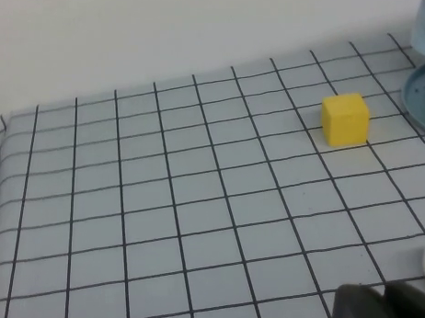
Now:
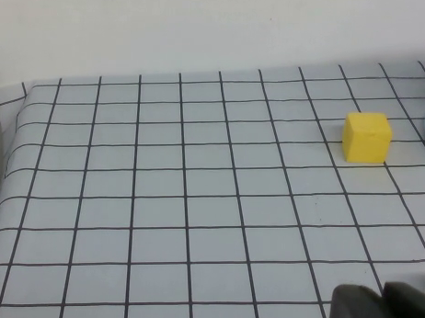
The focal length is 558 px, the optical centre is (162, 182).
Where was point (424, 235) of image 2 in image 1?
[415, 209]
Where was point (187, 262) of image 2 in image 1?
[183, 271]
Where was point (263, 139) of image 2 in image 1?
[244, 136]
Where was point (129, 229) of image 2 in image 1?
[122, 246]
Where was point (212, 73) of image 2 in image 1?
[185, 78]
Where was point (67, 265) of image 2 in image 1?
[65, 291]
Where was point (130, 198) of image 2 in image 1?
[119, 214]
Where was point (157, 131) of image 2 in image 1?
[139, 144]
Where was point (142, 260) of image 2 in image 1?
[138, 275]
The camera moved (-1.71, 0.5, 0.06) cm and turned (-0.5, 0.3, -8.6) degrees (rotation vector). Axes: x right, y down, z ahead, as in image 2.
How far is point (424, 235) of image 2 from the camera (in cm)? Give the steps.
In image 1: (415, 209)
Lens distortion: small
Corrected for the turn = (415, 209) rotated by (0.5, -0.3, 8.6) degrees = (405, 241)
Shift in x = 405 - 424 = -19 px
Pixels from centre = 405 - 162 = 243 px
Depth = (focal length * move right - pixels from centre * move ahead) / shift = (558 * (-1.71) - 243 * 0.06) / (-19) = (-954.18 - 14.58) / (-19) = -968.76 / (-19) = 51.0 cm
